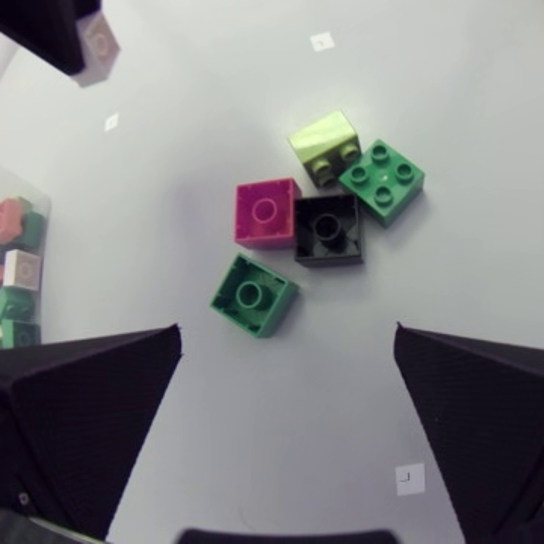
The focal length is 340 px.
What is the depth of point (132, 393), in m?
0.070
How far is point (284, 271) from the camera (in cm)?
18.6
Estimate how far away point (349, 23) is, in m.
0.216
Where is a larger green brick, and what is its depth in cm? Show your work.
Position in the image: (256, 293)
Opposite edges: (238, 325), (269, 270)
Size in the image = √((269 - 238)² + (325 - 270)²) = 63 px
Real size ≈ 3.3 cm
Distance from the camera = focal length · real size / size in the image = 340 · 3.3 / 63 = 17.8 cm
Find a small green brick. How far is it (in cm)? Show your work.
Position in the image: (383, 179)
Opposite edges: (360, 158), (407, 203)
Size in the image = √((407 - 360)² + (203 - 158)²) = 65 px
Real size ≈ 3.3 cm
Distance from the camera = focal length · real size / size in the image = 340 · 3.3 / 65 = 17.3 cm
